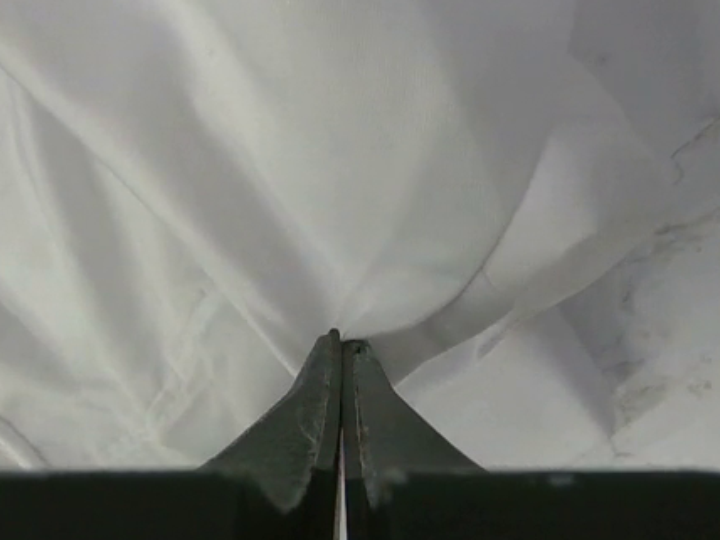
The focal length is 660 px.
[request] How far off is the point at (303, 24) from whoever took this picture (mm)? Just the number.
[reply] 178
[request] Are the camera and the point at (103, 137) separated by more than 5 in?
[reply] yes
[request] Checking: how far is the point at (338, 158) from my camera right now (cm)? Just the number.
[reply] 18.7
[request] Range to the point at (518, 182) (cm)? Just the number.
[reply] 16.8
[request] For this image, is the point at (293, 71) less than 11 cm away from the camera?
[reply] no
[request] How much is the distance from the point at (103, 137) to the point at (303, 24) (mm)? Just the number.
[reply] 77
